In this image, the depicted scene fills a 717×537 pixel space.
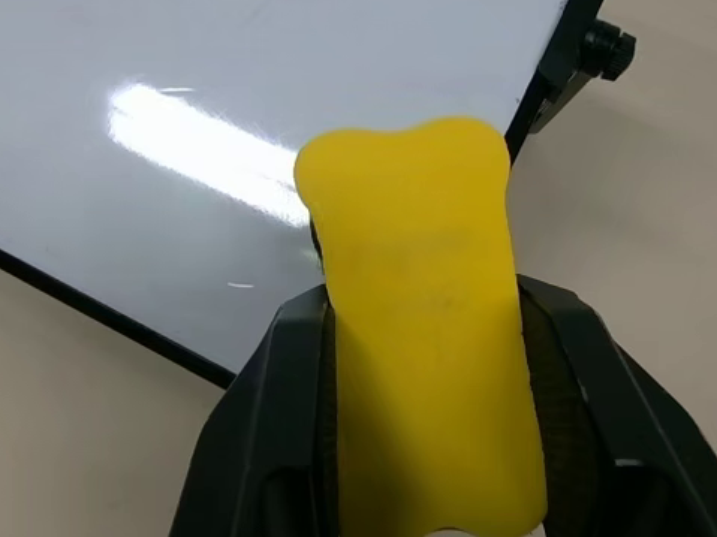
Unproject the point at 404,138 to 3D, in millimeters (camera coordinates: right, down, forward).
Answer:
(8, -22, 98)

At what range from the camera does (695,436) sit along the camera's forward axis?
0.066 metres

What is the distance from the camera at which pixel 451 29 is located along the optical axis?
0.530ft

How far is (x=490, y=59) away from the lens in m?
0.160

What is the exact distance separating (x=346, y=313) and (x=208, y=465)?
31mm

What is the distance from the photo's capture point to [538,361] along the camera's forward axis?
8.1 centimetres

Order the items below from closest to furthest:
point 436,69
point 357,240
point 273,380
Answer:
point 273,380
point 357,240
point 436,69

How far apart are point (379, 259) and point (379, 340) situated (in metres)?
0.012

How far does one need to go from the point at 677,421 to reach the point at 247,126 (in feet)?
0.422

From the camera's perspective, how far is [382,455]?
83mm

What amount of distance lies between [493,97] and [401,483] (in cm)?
11.3

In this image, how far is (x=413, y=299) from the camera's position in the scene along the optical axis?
0.088 metres

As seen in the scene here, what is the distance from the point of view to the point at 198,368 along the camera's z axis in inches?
6.10

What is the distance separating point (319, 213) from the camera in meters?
0.094

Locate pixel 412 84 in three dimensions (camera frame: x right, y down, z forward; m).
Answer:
(0.015, -0.051, 0.161)

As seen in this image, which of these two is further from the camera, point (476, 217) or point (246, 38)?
point (246, 38)

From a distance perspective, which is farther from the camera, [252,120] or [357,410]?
[252,120]

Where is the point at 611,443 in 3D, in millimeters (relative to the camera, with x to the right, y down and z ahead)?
(27, 19, 63)

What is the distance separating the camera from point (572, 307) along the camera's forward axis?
3.21 inches

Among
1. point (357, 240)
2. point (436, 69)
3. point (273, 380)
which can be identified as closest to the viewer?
point (273, 380)

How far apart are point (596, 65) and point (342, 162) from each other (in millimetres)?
99

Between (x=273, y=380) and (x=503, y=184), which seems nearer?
(x=273, y=380)
